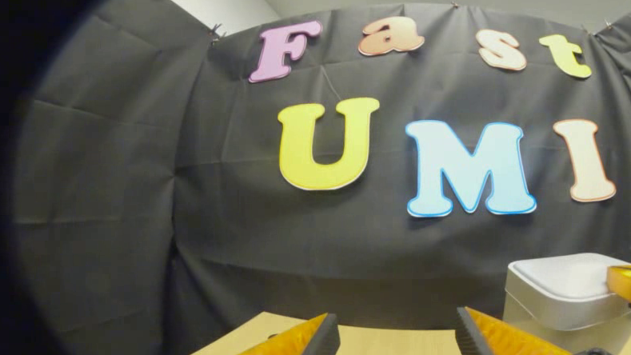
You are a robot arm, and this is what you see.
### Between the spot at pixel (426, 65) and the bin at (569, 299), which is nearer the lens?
The bin at (569, 299)

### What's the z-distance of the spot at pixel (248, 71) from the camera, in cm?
Approx. 102.3 centimeters

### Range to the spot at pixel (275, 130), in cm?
Approx. 91.6 centimeters

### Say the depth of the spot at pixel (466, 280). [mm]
Approx. 558 millimeters

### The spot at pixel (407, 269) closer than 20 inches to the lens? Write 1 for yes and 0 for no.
0

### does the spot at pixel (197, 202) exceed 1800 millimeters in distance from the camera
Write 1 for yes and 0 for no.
0

